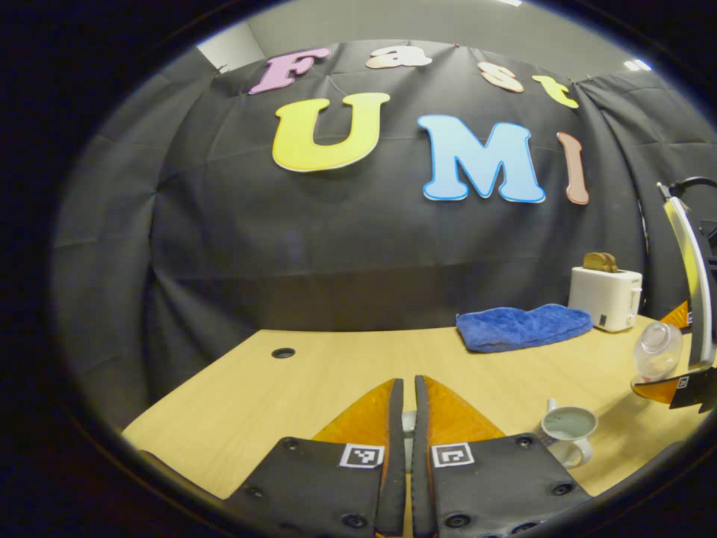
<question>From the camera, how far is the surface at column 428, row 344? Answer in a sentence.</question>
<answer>The depth of the surface at column 428, row 344 is 20.8 inches.</answer>
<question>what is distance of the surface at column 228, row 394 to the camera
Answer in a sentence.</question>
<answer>The surface at column 228, row 394 appears at a camera distance of 12.5 inches.</answer>
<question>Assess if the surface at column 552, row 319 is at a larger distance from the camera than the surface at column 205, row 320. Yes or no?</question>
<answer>No.</answer>
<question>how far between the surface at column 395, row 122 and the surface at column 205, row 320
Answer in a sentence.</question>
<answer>The surface at column 395, row 122 and the surface at column 205, row 320 sit about 35.0 inches from each other.</answer>
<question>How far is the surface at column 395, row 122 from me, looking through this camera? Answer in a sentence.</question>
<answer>The surface at column 395, row 122 has a depth from the camera of 22.9 inches.</answer>
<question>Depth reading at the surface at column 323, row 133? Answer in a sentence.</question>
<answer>Looking through the camera, the surface at column 323, row 133 is about 22.8 inches away.</answer>
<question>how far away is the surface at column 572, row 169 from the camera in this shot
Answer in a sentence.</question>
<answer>From the lens, the surface at column 572, row 169 is about 19.4 inches away.</answer>
